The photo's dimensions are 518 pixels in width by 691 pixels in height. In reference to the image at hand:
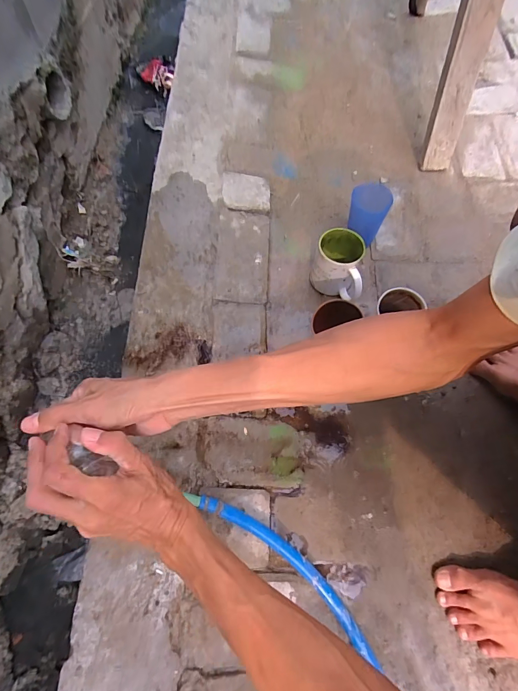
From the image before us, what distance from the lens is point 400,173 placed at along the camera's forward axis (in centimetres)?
79.8

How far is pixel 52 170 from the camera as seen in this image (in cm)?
102.1

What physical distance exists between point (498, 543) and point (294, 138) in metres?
0.898

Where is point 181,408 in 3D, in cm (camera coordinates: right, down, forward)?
(-8.0, 6.5, 36.9)

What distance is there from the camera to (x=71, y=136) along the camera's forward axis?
1095 millimetres

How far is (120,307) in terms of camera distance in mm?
1049

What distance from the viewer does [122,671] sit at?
0.426m

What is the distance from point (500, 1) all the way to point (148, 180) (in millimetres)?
980

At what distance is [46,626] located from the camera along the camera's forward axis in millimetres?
758

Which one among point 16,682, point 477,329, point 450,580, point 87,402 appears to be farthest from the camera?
point 16,682

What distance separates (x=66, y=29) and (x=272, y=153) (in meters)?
0.734

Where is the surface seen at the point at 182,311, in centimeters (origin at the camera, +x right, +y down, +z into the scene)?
(-13.8, -6.1, 64.0)

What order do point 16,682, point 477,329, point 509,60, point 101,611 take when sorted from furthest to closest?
point 509,60 → point 16,682 → point 101,611 → point 477,329

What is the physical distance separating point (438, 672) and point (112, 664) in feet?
1.405

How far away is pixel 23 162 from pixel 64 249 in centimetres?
28.4

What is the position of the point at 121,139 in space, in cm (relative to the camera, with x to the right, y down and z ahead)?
(-50.9, -76.3, 131.2)

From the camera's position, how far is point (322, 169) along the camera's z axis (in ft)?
2.655

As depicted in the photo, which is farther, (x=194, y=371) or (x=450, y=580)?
(x=450, y=580)

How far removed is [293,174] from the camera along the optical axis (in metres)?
0.813

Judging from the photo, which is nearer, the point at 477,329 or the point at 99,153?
the point at 477,329

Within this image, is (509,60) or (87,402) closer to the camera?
(87,402)

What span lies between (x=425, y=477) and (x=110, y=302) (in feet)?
3.033

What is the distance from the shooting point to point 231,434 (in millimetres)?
573
